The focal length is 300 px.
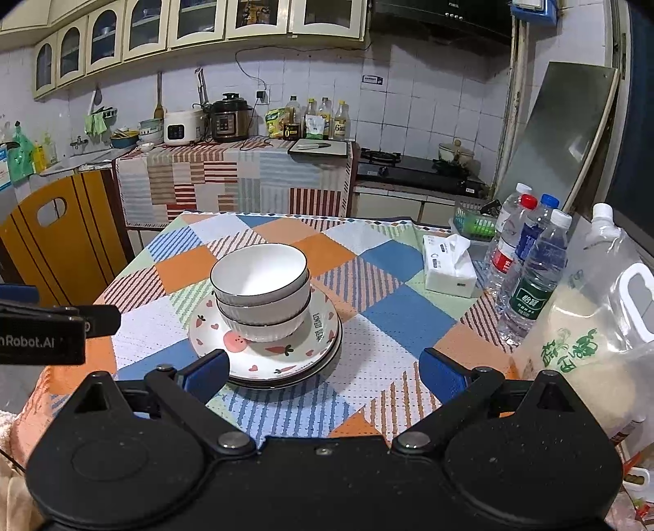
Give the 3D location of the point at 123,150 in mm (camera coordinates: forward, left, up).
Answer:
(1504, 1261, 852)

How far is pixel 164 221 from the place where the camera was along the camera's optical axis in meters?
1.59

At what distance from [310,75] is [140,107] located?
46.32 inches

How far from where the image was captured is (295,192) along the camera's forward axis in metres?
1.47

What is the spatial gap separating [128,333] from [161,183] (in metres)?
1.34

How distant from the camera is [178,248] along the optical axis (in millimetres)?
634

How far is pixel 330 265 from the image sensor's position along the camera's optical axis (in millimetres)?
607

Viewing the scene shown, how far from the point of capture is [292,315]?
0.36 m

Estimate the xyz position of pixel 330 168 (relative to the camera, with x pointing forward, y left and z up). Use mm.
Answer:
(1386, -40, 558)

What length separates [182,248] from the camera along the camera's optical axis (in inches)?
24.86

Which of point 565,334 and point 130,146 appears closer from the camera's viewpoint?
point 565,334

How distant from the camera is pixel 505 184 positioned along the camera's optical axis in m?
1.06

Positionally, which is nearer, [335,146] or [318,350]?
[318,350]

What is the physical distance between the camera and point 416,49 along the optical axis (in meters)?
1.32

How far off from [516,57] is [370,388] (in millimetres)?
1422

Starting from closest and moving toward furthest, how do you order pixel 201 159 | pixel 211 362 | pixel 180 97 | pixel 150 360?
pixel 211 362, pixel 150 360, pixel 201 159, pixel 180 97

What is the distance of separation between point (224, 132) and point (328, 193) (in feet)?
2.29

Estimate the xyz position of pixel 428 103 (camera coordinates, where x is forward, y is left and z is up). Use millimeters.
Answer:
(1509, -637, 1081)

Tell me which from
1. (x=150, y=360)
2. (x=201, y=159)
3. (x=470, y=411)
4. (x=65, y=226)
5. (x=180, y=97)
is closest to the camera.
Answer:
(x=470, y=411)

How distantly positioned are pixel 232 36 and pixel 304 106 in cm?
60.9

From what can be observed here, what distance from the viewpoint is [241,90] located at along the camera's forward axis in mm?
1530

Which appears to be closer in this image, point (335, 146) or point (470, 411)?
point (470, 411)

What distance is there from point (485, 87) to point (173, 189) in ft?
6.38
